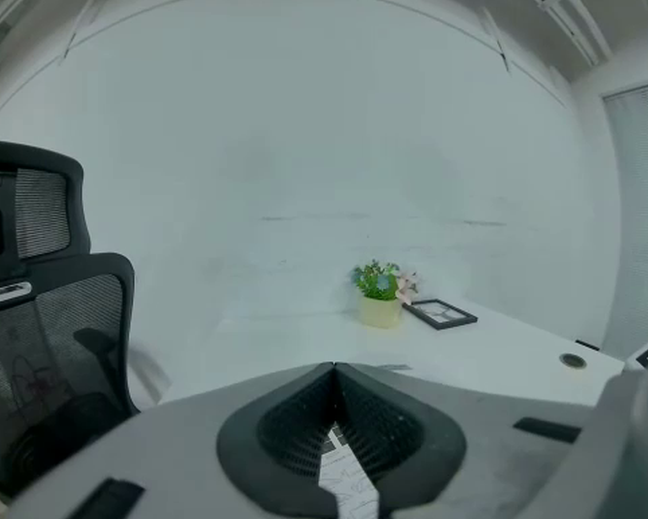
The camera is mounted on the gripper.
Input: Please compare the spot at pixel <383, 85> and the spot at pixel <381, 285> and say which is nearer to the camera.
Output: spot at pixel <381, 285>
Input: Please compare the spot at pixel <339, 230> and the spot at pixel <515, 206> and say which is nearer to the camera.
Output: spot at pixel <339, 230>
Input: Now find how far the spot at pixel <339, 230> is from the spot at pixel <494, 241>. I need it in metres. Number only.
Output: 0.698
